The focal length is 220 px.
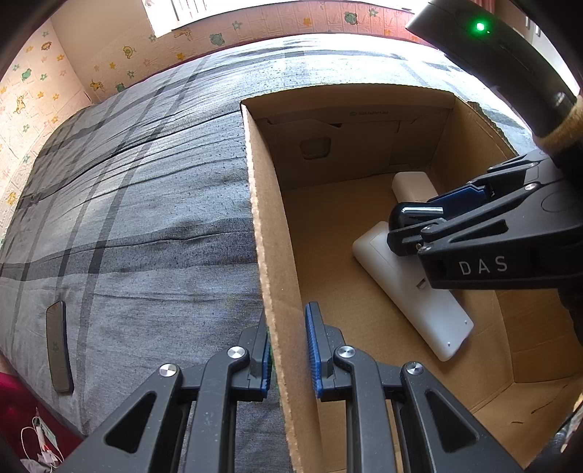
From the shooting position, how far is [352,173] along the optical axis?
22.6cm

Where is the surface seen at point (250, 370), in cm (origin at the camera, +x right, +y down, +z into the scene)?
(-1.4, 4.4, 7.4)

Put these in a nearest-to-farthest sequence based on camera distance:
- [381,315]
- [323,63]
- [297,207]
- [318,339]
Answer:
[318,339] < [381,315] < [297,207] < [323,63]

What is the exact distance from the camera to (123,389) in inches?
6.14

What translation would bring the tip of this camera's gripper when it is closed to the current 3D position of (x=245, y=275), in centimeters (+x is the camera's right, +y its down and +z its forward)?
(-3.8, -1.4, 7.0)

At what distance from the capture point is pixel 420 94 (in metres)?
0.144

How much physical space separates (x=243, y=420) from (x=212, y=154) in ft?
1.057

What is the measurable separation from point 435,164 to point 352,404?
277mm

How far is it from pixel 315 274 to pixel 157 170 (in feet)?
0.981

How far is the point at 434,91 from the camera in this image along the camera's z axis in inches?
5.44

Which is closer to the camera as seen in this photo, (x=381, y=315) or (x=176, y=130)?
(x=381, y=315)

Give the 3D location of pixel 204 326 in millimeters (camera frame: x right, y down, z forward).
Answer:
(-74, 67, 184)

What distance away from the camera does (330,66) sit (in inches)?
15.56

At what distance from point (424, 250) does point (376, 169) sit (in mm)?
178

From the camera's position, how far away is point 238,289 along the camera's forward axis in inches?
7.70

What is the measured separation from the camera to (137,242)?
243 mm

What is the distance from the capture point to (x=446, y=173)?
0.205 metres

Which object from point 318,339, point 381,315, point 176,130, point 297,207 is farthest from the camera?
point 176,130

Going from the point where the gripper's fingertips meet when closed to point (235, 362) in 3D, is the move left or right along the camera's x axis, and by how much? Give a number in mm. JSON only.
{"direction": "left", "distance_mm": 19}

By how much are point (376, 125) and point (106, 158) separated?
1.844ft

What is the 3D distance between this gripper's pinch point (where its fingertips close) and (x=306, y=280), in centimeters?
6.3

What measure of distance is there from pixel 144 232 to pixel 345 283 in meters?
0.247

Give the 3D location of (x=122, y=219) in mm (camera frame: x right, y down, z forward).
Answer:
(-245, -48, 266)

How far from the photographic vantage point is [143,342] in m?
0.181

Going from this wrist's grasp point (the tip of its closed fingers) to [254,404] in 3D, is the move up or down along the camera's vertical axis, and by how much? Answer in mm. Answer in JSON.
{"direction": "down", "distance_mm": 87}

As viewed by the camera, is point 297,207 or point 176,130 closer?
point 297,207

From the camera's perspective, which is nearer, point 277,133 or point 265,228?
point 265,228
